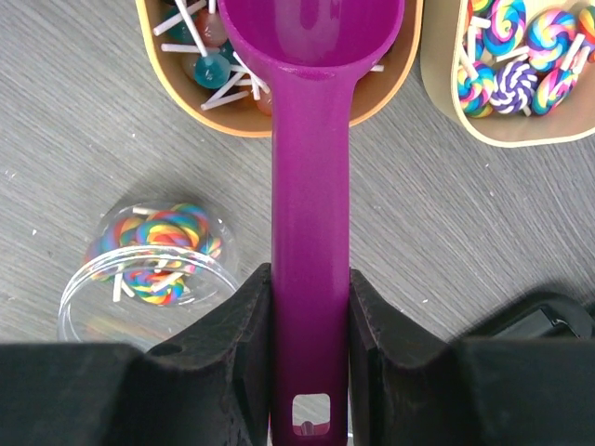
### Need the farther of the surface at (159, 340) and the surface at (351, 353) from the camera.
The surface at (159, 340) sits farther back.

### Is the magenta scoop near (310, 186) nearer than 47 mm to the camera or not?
Nope

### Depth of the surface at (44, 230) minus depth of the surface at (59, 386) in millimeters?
Depth difference is 188 mm.

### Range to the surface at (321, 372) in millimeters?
It's roughly 108 mm from the lens.

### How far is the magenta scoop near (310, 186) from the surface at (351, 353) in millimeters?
Approximately 46 mm.

